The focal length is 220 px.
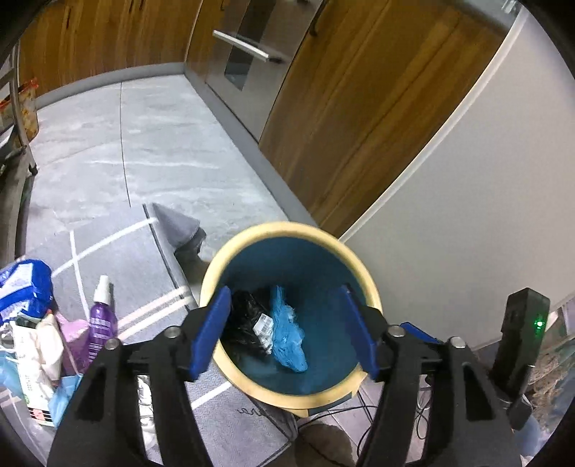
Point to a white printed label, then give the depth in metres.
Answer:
(263, 324), 0.406 metres

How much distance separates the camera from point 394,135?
1.130 feet

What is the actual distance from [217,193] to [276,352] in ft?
1.584

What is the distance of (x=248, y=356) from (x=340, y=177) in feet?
1.408

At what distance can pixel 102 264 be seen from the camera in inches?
8.62

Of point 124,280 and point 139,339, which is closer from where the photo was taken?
point 139,339

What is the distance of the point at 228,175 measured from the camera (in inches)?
27.93

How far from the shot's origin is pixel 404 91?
0.956 ft

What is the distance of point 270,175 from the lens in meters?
0.691

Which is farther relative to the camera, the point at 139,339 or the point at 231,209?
the point at 231,209

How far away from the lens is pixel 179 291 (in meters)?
0.246

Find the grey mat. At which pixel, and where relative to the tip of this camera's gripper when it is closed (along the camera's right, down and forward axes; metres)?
(144, 259), offset (-0.186, -0.003, 0.118)

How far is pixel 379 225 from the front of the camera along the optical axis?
12.60 inches

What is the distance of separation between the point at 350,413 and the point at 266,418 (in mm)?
382

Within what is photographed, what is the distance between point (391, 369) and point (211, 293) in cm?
21.0

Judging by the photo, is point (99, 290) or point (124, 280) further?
point (124, 280)

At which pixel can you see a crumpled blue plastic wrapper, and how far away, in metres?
[287, 332], 0.423 metres

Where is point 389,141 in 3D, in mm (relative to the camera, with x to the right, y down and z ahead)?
(198, -178, 357)

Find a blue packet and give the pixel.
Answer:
[25, 287]

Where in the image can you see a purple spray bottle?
(102, 320)

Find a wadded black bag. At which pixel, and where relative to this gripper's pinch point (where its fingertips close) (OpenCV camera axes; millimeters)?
(244, 323), offset (-78, 135, 267)

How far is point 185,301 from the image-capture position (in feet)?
0.799

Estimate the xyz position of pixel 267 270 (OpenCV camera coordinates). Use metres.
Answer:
(-0.030, 0.064, 0.398)
